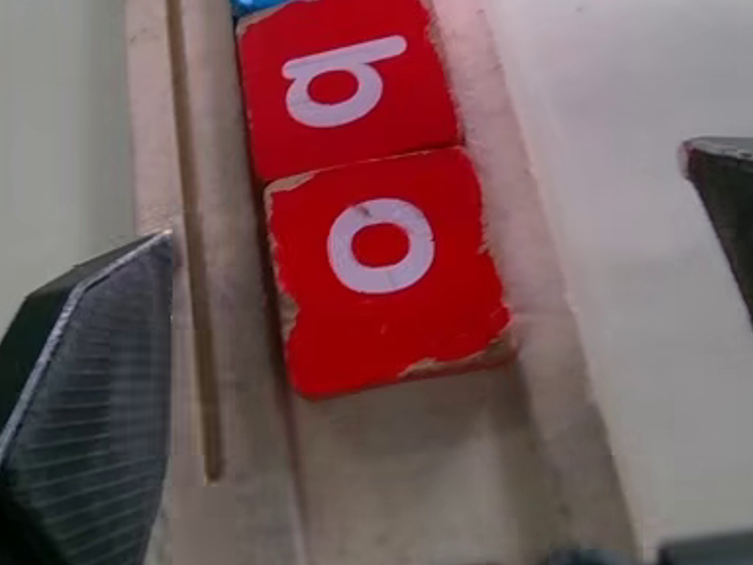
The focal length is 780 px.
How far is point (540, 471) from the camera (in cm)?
10.3
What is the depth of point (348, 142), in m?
0.112
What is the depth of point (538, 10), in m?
0.136
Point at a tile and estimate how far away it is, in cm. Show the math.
Position in the image: (385, 269)
Opposite edges: (364, 164), (405, 380)
Size in the image = sqrt((405 - 364)**2 + (380 - 164)**2) = 220 px
Real size ~ 3.0 cm
Depth = focal length * real size / size in the image = 780 * 3.0 / 220 = 10.6 cm
